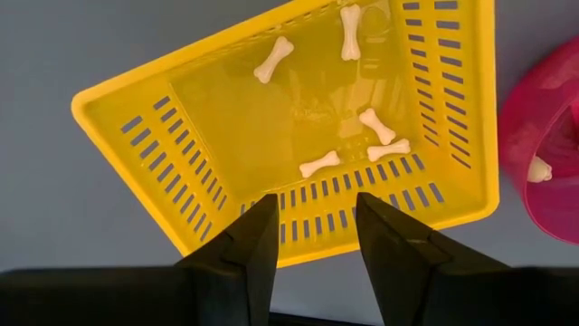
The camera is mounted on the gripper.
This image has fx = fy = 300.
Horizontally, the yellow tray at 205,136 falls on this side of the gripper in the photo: left
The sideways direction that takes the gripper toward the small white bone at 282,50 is left.
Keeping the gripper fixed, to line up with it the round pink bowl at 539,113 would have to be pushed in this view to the left.
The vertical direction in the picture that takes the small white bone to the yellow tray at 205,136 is down.
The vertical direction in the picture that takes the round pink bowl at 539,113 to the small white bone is up.
